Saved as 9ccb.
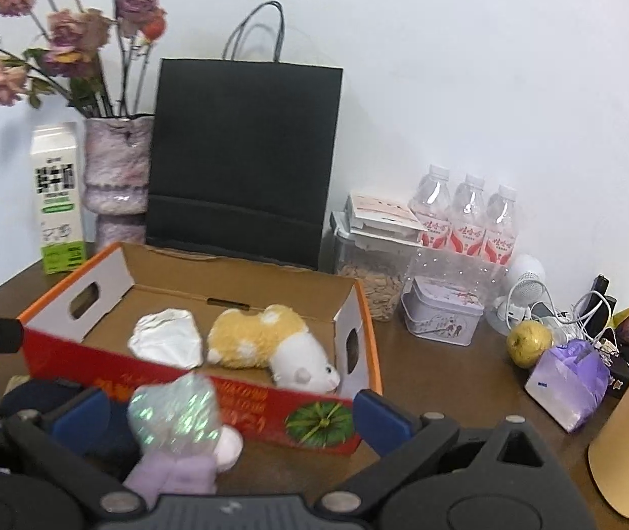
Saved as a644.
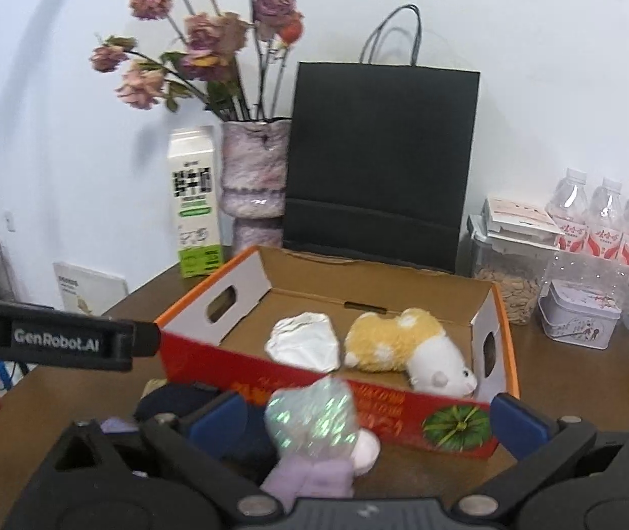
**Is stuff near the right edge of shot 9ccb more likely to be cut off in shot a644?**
yes

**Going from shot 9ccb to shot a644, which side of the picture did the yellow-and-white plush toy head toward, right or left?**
right

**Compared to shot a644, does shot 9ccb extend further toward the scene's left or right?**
right

